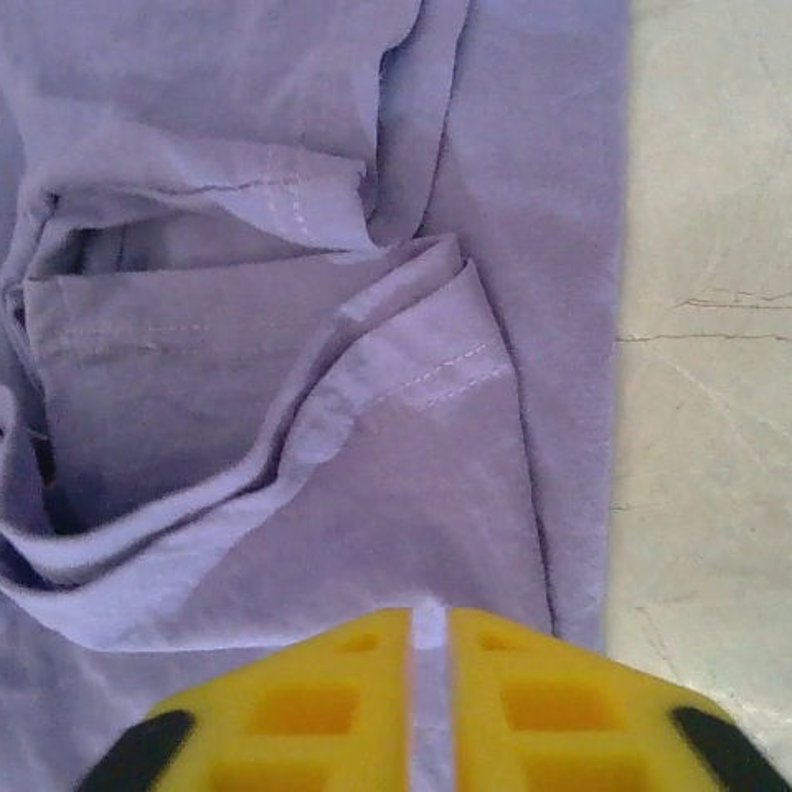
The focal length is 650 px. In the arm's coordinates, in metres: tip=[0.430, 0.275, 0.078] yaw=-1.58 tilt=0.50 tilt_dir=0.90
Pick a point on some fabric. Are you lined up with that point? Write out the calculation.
Fabric: pixel (258, 271)
Going straight down, the gripper lands at: (528, 517)
Offset right in the image ≈ -0.068 m
Offset up in the image ≈ 0.056 m
Image right, in the arm's axes = (cos(yaw), sin(yaw)) = (cos(-1.58), sin(-1.58)) = (-0.009, -1.000)
Image up, in the arm's axes = (-sin(yaw), cos(yaw)) = (1.000, -0.009)
Move = offset right × image right + offset up × image up = -0.068 × (-0.009, -1.000) + 0.056 × (1.000, -0.009) = (0.057, 0.067) m
New position = tip + move = (0.430, 0.275) + (0.057, 0.067) = (0.487, 0.342) m
Length of the move = √(0.057² + 0.067²) = 0.088 m
Lined up (within 0.02 m)? 0.088 ≥ 0.02, so no
